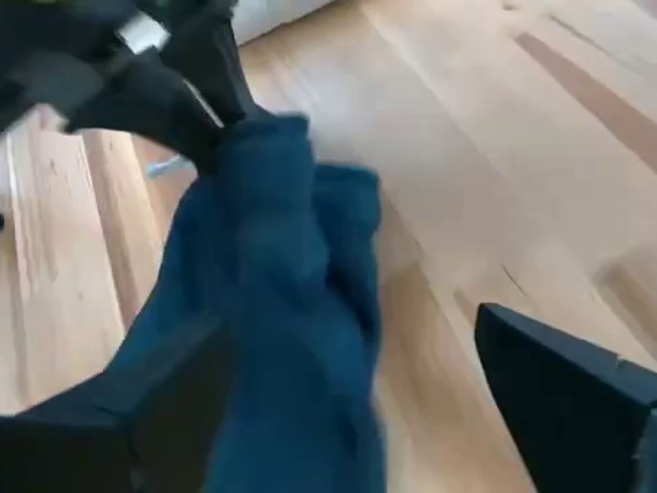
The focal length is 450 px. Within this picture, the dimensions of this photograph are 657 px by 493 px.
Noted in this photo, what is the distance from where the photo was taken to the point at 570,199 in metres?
0.181

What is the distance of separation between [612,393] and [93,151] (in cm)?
36.3

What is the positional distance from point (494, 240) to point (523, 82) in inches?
2.99

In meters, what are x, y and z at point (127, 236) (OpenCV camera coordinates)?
(-0.133, -0.007, 0.290)

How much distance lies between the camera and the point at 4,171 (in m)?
0.388

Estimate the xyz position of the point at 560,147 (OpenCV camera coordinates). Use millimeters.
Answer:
(97, -42, 188)

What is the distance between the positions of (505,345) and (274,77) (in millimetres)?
232

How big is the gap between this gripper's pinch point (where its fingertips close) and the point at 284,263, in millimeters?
59

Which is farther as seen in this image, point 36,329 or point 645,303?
point 36,329

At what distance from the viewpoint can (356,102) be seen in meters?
0.242

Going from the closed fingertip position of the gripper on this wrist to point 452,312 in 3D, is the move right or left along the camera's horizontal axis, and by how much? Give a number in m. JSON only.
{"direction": "right", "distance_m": 0.044}

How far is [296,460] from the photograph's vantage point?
173 millimetres

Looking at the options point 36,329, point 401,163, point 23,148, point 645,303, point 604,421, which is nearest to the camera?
point 604,421

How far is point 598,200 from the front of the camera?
176mm

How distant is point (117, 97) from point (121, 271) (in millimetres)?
164

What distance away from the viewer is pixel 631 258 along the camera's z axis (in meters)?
0.166

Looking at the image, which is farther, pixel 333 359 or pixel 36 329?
pixel 36 329

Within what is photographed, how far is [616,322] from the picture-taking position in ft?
0.531

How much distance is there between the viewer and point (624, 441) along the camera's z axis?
6.3 centimetres

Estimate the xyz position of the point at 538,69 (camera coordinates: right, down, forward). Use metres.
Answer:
(0.095, -0.080, 0.203)

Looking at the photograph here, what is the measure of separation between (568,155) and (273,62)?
18.2 centimetres

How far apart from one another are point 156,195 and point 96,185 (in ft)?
0.218

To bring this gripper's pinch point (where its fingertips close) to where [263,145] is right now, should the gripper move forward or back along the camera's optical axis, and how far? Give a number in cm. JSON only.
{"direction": "forward", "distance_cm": 5.8}

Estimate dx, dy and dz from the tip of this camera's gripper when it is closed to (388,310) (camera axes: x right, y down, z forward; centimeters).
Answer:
(1.9, 0.9, 9.0)

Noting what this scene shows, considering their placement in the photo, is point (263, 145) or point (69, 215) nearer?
point (263, 145)

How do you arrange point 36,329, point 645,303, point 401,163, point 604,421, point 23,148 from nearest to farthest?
1. point 604,421
2. point 645,303
3. point 401,163
4. point 36,329
5. point 23,148

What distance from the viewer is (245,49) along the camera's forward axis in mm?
295
